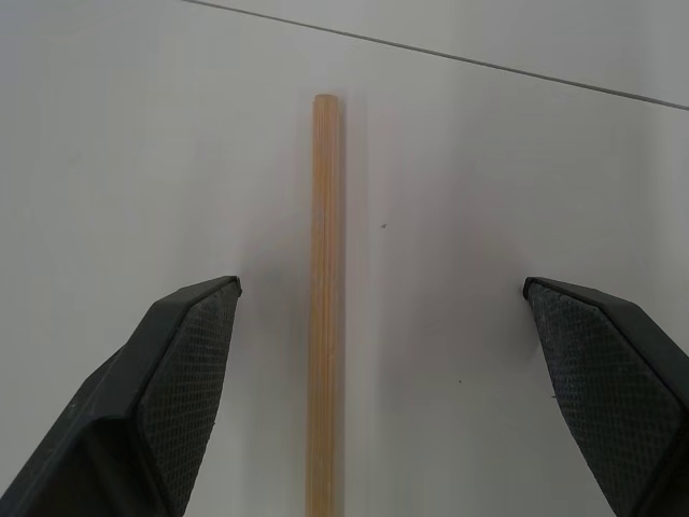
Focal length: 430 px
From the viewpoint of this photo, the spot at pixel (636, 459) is 0.063 metres away.
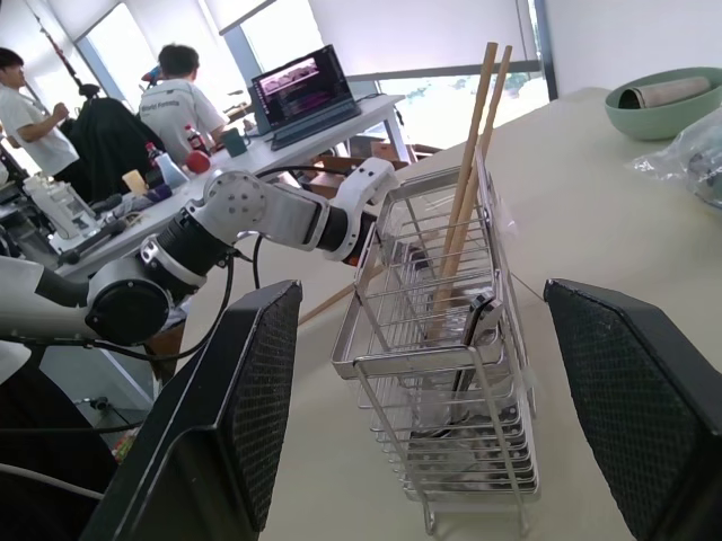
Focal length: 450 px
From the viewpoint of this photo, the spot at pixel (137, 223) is 1.323 metres away.
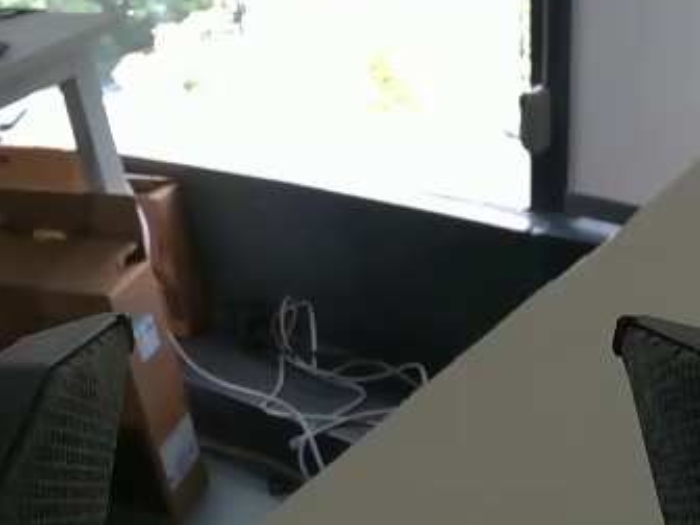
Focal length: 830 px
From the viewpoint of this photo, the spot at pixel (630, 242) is 0.348 metres away.
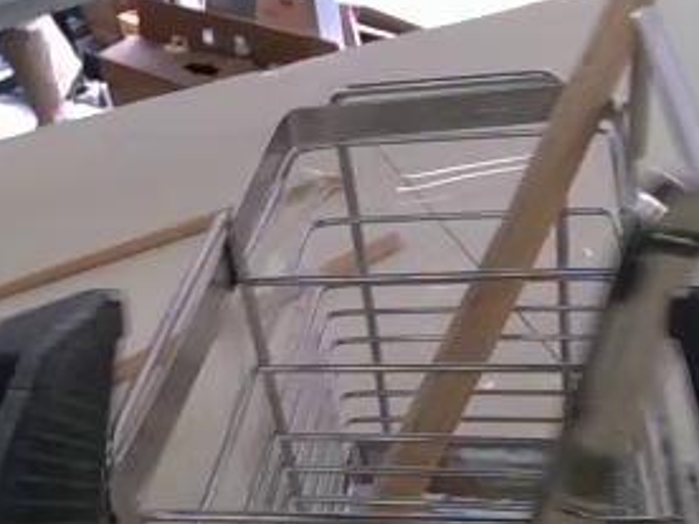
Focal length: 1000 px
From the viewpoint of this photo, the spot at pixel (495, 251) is 0.244 metres away.
